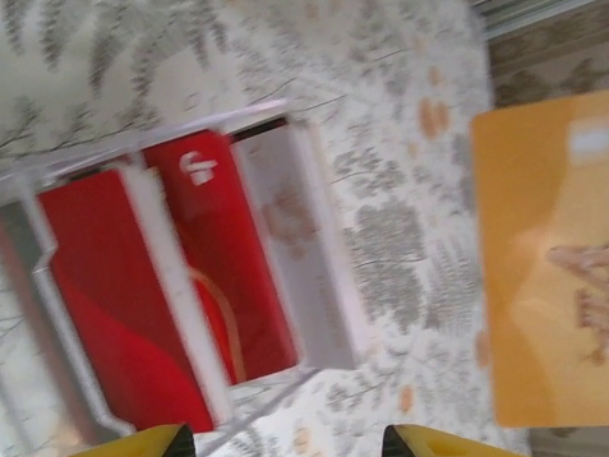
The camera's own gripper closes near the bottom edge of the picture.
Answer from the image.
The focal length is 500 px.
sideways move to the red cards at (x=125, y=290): 0.048 metres left.
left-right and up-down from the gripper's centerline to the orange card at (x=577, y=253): 0.071 metres right, 0.021 metres up.
